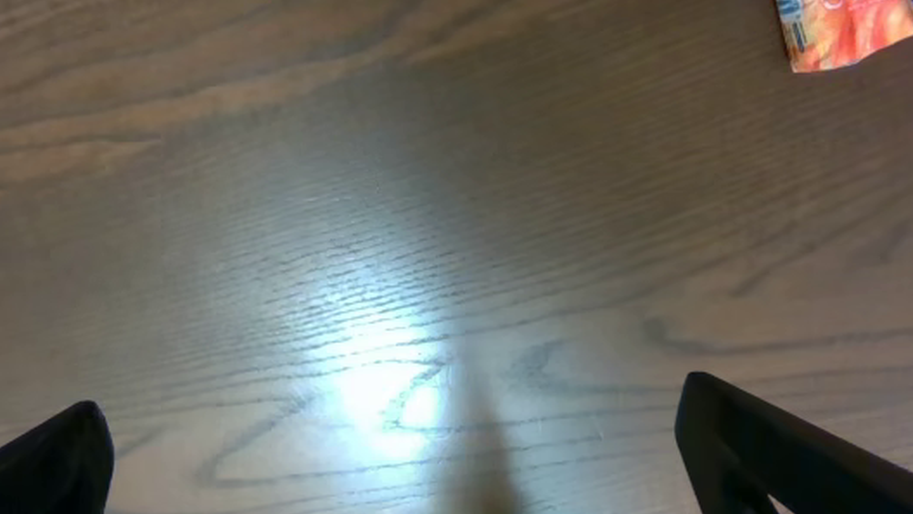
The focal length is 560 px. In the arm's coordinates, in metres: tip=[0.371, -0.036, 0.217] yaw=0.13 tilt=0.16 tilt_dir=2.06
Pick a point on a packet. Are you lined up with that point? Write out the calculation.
Packet: pixel (844, 9)
Going straight down, the gripper lands at: (403, 181)
Offset right in the image ≈ 0.196 m
Offset up in the image ≈ 0.087 m
Image right, in the arm's axes = (cos(yaw), sin(yaw)) = (cos(0.13), sin(0.13)) = (0.992, 0.130)
Image up, in the arm's axes = (-sin(yaw), cos(yaw)) = (-0.130, 0.992)
Move = offset right × image right + offset up × image up = 0.196 × (0.992, 0.130) + 0.087 × (-0.130, 0.992) = (0.183, 0.112) m
New position = tip + move = (0.371, -0.036) + (0.183, 0.112) = (0.554, 0.076) m
Distance to move = √(0.183² + 0.112²) = 0.215 m
Lined up (within 0.02 m)? 0.215 ≥ 0.02, so no
